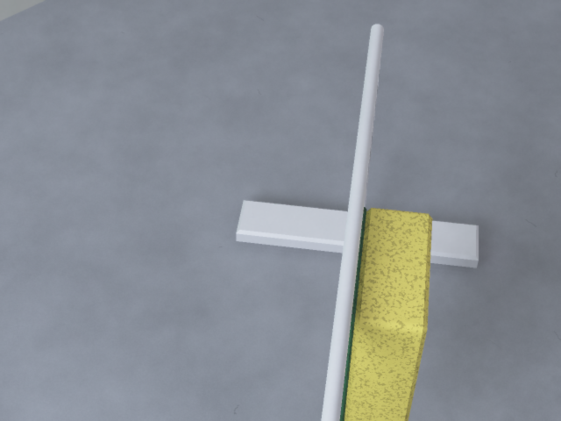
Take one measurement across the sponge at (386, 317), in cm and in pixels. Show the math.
Actual size: about 3.2 cm
Edges: (351, 313), (427, 322)
Size in pixels = sqrt((427 - 351)^2 + (322 - 313)^2) = 77 px
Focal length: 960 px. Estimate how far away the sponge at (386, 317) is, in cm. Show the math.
Depth = focal length * actual size / size in pixels = 960 * 3.2 / 77 = 39.9 cm
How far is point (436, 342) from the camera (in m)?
0.59
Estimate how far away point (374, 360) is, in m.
0.42
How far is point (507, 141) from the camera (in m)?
0.71
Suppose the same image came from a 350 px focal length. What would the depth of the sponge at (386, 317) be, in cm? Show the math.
Depth = focal length * actual size / size in pixels = 350 * 3.2 / 77 = 14.5 cm
